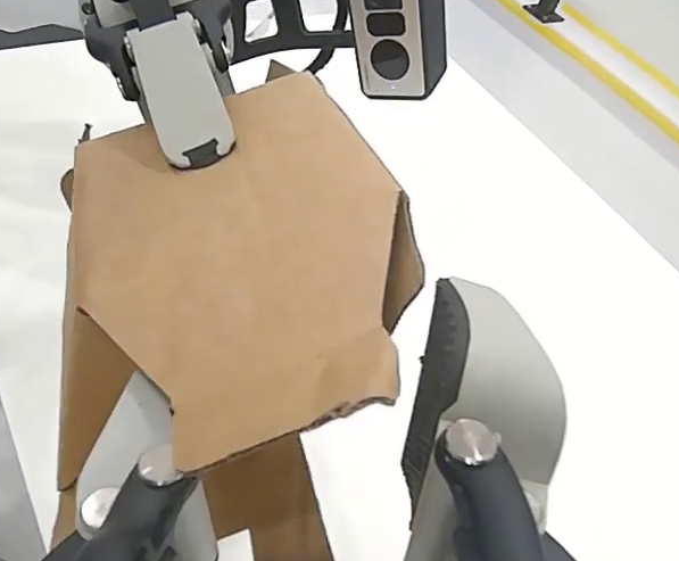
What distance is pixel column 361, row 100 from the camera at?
62 cm

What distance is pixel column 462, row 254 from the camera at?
50 cm

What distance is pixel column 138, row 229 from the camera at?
14 cm

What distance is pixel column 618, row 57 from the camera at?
215 cm

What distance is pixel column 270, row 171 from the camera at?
15 cm

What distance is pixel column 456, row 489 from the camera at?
8 cm

